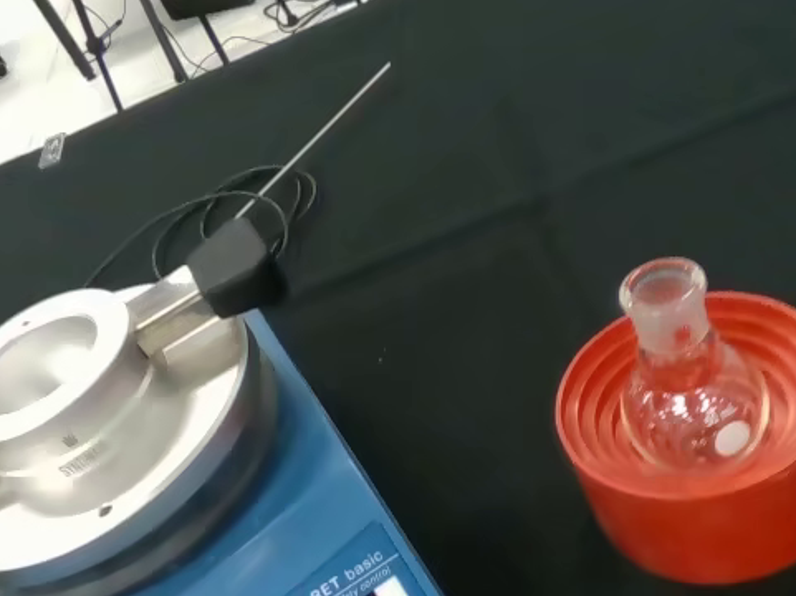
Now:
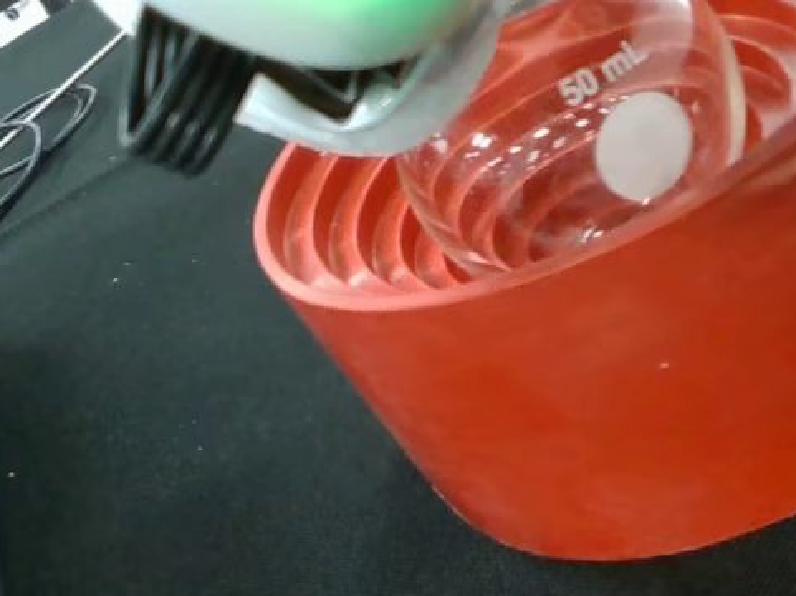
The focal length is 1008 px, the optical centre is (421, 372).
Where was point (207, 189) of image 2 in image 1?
[433, 304]
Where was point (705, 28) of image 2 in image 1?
[758, 386]
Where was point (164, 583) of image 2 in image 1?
[471, 560]
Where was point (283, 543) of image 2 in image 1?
[532, 550]
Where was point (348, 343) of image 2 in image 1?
[606, 495]
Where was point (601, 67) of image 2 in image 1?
[715, 395]
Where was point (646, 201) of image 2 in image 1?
[727, 454]
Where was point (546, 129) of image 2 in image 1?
[689, 412]
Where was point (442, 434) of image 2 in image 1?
[636, 531]
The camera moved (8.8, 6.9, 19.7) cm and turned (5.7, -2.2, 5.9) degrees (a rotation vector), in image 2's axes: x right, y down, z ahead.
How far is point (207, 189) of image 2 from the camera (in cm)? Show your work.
Same point in image 1: (433, 304)
Lens distortion: small
Corrected for the turn = (433, 304) rotated by (-5.7, 2.2, -5.9) degrees = (470, 401)
Shift in x = 470 - 207 = 263 px
Pixels from centre = 470 - 421 = 49 px
Depth = (focal length * move right - pixels from centre * move ahead) / shift = (1008 * 8.8 - 49 * 19.7) / 263 = (8870.4 - 965.3) / 263 = 7905.1 / 263 = 30.1 cm
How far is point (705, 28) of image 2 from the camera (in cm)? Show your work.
Same point in image 1: (758, 386)
Lens distortion: small
Corrected for the turn = (758, 386) rotated by (-5.7, 2.2, -5.9) degrees = (808, 450)
Shift in y = 450 - 28 = 422 px
Pixels from centre = 450 - 372 = 78 px
Depth = (focal length * move down - pixels from centre * move ahead) / shift = (1008 * 6.9 - 78 * 19.7) / 422 = (6955.2 - 1536.6) / 422 = 5418.6 / 422 = 12.8 cm
